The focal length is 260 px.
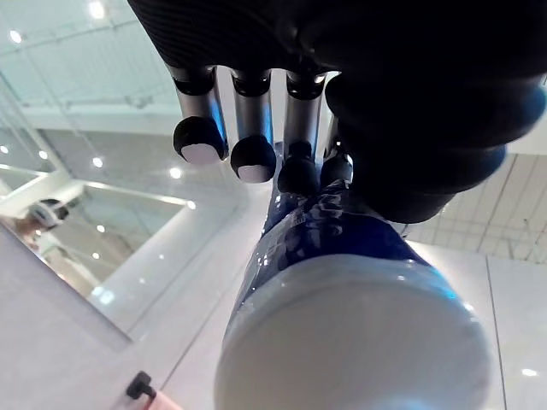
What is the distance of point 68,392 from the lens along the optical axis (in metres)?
0.500

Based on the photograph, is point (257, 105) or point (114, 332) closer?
point (257, 105)

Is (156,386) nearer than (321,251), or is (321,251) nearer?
(321,251)

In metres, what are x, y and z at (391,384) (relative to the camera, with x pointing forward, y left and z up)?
(0.063, -0.026, -0.042)

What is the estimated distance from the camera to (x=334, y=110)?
0.212 ft

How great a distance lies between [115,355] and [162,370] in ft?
0.621

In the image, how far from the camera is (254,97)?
9.9 centimetres

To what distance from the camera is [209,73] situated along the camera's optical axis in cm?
7.9

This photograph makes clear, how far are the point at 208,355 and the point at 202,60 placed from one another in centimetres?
89.3

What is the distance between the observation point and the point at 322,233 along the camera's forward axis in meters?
0.095

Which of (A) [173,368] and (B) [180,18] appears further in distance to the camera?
(A) [173,368]

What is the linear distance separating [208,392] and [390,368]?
82.5 cm

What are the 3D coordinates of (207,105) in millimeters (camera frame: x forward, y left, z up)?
(102, 30, 43)

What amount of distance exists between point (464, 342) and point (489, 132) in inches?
1.47

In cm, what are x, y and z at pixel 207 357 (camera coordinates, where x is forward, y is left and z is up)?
(79.2, 23.2, -44.6)

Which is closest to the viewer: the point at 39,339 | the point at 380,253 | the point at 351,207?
the point at 380,253

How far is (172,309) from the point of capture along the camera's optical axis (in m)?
0.760

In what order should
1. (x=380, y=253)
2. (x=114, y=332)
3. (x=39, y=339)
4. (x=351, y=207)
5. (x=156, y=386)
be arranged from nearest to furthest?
(x=380, y=253), (x=351, y=207), (x=39, y=339), (x=114, y=332), (x=156, y=386)

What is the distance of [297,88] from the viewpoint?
0.100 m

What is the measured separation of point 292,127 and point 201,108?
0.041 meters

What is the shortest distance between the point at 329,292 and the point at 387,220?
34 millimetres

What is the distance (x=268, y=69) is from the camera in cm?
7.7

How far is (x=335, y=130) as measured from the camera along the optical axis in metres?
0.116
